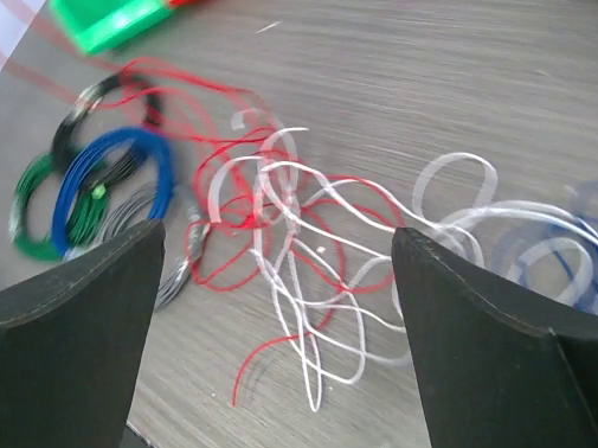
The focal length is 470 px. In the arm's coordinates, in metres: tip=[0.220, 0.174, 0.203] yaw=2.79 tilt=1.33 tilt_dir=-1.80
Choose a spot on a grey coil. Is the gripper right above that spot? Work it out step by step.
Grey coil: pixel (139, 200)
Spot straight below the gripper: (407, 316)
Offset right in the image ≈ -0.237 m
Offset up in the image ≈ 0.117 m
Image right, in the arm's axes = (cos(yaw), sin(yaw)) = (cos(2.79), sin(2.79)) = (-0.939, 0.344)
Image up, in the arm's axes = (-sin(yaw), cos(yaw)) = (-0.344, -0.939)
Move = offset right * image right + offset up * image up = -0.237 * (-0.939, 0.344) + 0.117 * (-0.344, -0.939) = (0.182, -0.191) m
New position = tip + move = (0.220, 0.174) + (0.182, -0.191) = (0.402, -0.017) m
Length of the move = sqrt(0.182^2 + (-0.191)^2) = 0.264 m
Lined up (within 0.02 m)? 0.264 >= 0.02, so no
